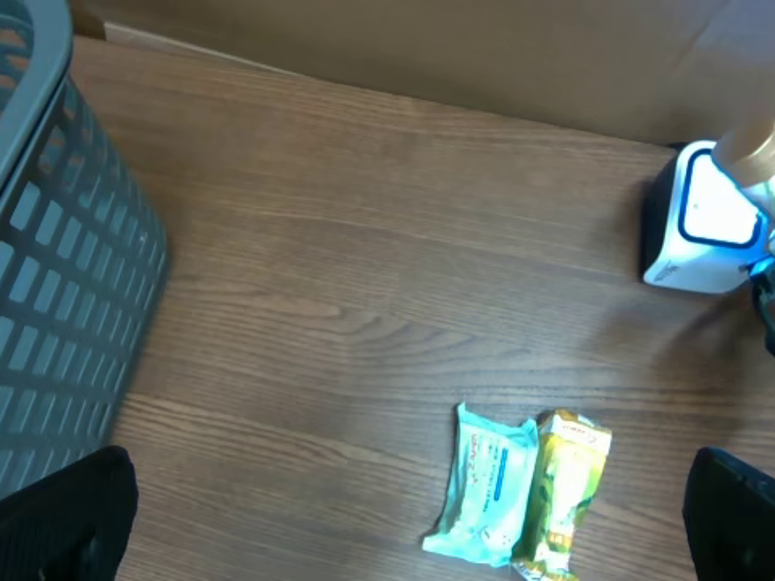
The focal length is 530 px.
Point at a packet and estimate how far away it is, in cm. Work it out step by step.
Position in the image: (475, 538)
Opposite edges: (450, 478), (527, 497)
Apparent size = √((527 - 450)² + (497 - 478)²) = 79 px
Physical size ≈ 6.6 cm
Depth = focal length × physical size / apparent size = 530 × 6.6 / 79 = 44.3 cm
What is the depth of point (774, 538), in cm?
6.7
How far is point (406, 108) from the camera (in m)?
0.58
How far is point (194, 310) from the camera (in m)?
0.51
